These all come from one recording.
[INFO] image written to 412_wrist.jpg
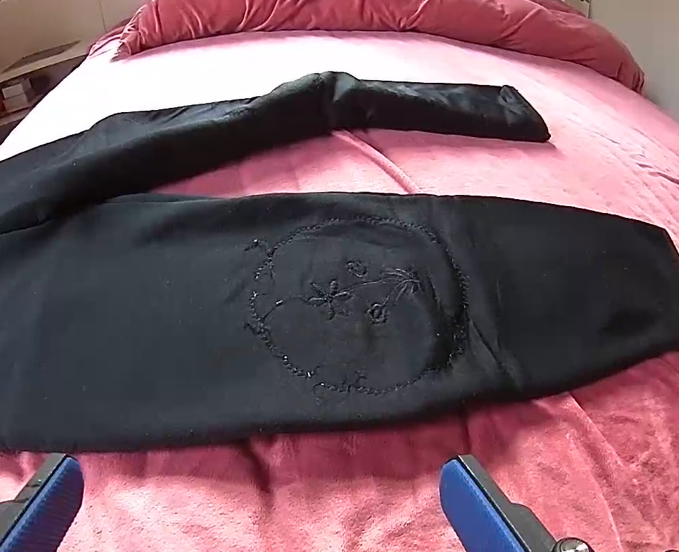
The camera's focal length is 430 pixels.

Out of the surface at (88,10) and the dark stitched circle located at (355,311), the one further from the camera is the surface at (88,10).
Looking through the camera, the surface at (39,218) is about 31 cm away.
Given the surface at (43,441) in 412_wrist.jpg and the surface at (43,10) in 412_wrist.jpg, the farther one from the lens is the surface at (43,10) in 412_wrist.jpg.
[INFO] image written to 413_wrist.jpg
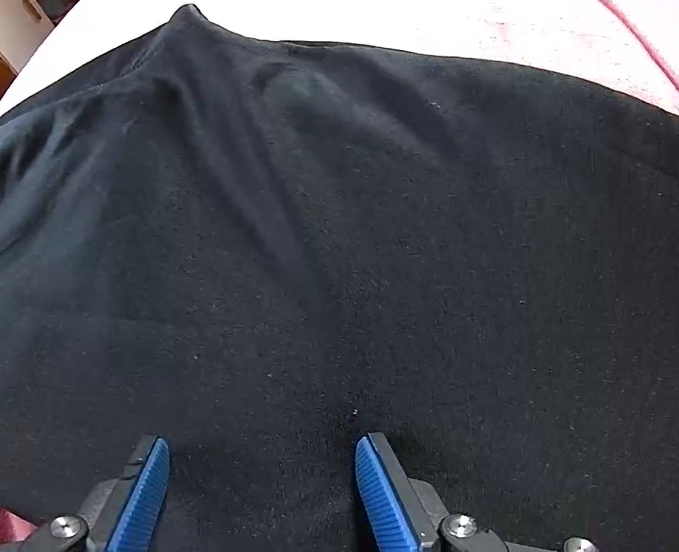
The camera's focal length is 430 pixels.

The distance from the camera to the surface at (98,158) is 17 cm.
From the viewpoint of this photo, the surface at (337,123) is 16 cm away.
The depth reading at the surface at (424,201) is 14 cm.
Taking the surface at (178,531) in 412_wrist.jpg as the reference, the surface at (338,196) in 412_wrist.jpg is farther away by 17 cm.
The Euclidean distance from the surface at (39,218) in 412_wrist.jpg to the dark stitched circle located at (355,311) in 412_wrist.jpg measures 28 cm.
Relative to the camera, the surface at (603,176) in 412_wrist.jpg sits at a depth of 49 cm.
